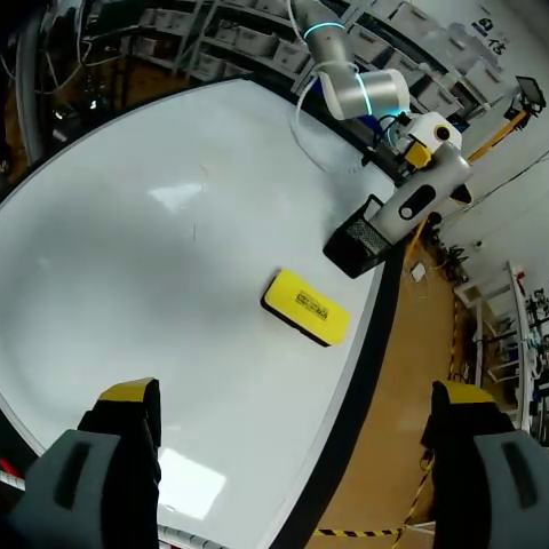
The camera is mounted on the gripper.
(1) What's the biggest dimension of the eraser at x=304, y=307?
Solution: 11.3 centimeters
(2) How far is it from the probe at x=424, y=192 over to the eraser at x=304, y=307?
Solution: 19.7 centimeters
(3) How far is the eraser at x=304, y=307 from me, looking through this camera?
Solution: 28.6 centimeters
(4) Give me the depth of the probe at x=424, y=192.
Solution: 23.6 centimeters
